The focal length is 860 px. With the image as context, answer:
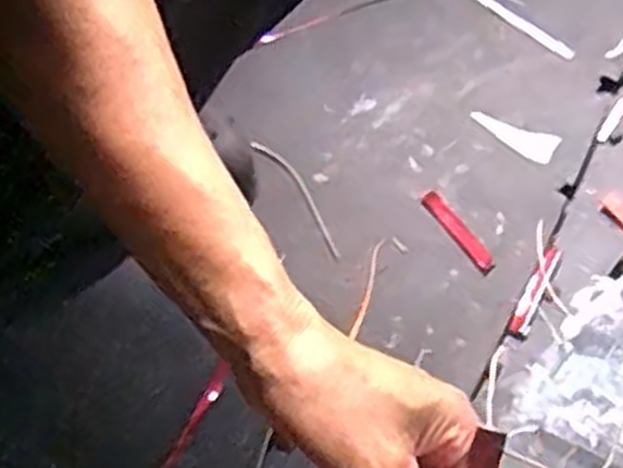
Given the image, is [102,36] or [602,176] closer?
[102,36]

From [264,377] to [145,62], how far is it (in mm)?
140

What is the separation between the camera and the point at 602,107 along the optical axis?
2.628ft

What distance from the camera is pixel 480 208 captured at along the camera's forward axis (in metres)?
0.72

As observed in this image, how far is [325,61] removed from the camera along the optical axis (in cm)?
80.4

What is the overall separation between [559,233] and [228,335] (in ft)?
1.43

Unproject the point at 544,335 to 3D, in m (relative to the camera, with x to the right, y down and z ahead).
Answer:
(0.185, 0.082, 0.684)

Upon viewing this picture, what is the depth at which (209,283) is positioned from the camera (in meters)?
0.36

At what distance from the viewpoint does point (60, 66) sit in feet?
1.17

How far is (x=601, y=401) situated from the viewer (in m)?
0.63

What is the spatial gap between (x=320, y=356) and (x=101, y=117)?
5.22 inches

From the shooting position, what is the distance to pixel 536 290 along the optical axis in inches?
27.51

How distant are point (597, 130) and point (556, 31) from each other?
10.8cm

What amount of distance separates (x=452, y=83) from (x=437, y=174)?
0.332 feet

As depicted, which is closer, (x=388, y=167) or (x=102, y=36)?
(x=102, y=36)

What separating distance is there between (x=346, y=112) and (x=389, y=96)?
41 millimetres

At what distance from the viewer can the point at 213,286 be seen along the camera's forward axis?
0.36 m

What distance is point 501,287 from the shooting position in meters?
0.69

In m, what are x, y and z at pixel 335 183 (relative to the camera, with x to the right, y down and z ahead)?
(0.020, -0.041, 0.737)

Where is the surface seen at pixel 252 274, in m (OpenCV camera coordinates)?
(-0.025, 0.018, 0.361)
